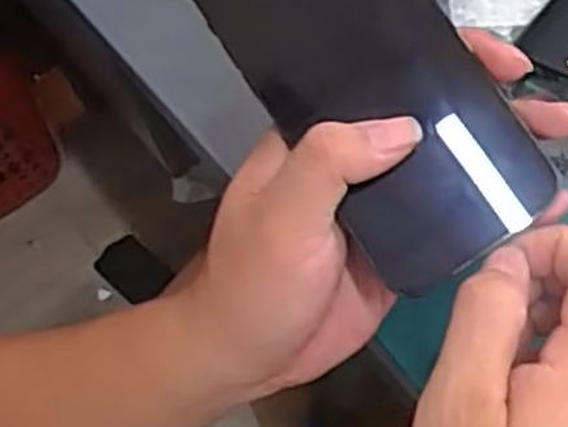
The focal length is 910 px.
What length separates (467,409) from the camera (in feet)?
0.943

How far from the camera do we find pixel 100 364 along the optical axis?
1.374 ft

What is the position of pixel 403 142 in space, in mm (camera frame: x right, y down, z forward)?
(43, -26, 326)

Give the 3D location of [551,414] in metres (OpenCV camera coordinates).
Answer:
(0.083, 0.063, 0.280)

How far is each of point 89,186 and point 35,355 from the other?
98.2 cm

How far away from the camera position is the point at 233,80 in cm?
50.4

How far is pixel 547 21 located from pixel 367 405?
0.503 meters

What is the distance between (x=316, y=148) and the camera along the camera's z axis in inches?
12.61

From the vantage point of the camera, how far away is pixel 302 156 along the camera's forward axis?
321 mm

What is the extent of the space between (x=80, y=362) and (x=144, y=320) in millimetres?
43

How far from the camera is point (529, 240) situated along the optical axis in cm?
32.5

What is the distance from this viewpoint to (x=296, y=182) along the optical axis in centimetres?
31.9

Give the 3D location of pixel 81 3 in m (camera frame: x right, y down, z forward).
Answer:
(-0.119, -0.127, 0.567)

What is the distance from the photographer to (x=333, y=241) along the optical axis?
13.23 inches

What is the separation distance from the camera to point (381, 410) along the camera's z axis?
87.4 centimetres
